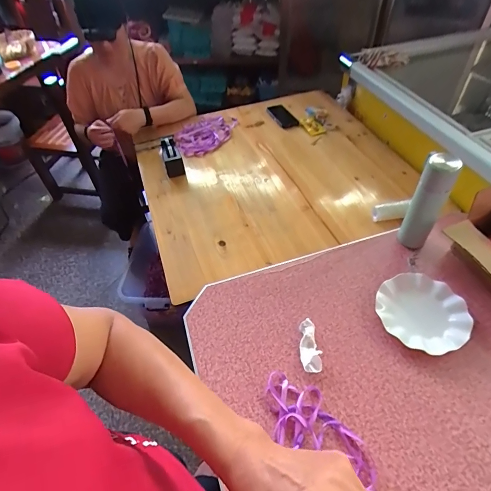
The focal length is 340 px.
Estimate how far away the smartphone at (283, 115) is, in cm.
129.8
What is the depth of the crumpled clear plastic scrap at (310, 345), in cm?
69.5
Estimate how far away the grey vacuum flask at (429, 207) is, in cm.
76.0
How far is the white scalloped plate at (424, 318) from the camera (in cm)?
72.6
